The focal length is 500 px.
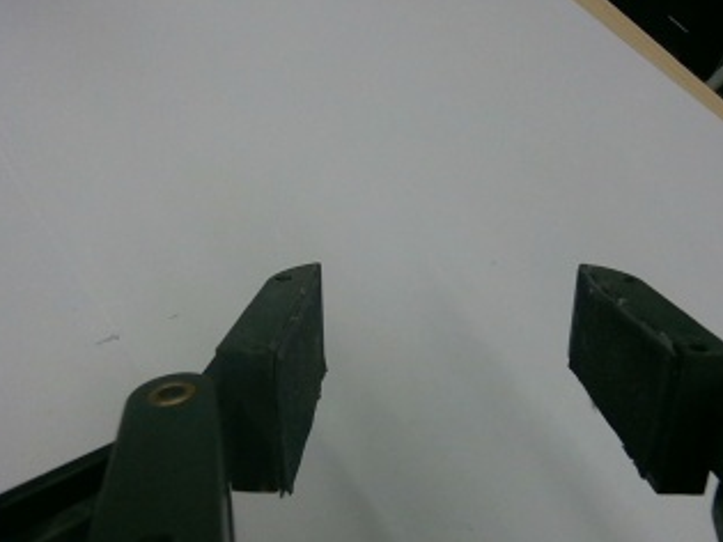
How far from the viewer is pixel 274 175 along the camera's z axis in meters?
0.20

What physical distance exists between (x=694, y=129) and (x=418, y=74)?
0.19m

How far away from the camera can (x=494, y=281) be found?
7.98 inches

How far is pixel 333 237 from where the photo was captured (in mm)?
195

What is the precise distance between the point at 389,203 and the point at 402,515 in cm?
11.9

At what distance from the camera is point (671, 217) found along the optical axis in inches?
10.02

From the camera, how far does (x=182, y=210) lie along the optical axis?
0.607ft

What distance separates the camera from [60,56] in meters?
0.21

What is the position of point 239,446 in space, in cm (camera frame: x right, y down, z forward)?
(-1.7, 2.5, 7.3)

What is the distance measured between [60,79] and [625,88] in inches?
12.30

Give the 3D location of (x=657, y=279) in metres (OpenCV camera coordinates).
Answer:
(0.142, 0.004, 0.227)

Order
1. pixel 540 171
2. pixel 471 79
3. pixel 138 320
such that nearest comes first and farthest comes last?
pixel 138 320, pixel 540 171, pixel 471 79

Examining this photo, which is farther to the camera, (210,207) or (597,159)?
(597,159)

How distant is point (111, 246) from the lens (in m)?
0.17

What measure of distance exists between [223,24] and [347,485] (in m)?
0.21

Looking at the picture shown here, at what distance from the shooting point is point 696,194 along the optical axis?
271mm

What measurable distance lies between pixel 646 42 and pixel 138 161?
16.25 inches

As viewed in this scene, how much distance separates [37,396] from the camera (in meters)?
0.14

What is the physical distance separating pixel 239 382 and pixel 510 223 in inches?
6.95

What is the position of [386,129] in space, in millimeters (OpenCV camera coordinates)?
(12, -66, 234)

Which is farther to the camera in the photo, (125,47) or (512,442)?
(125,47)

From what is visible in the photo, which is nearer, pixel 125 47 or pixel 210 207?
pixel 210 207

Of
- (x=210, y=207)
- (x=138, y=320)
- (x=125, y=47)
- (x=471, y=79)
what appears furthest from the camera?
(x=471, y=79)
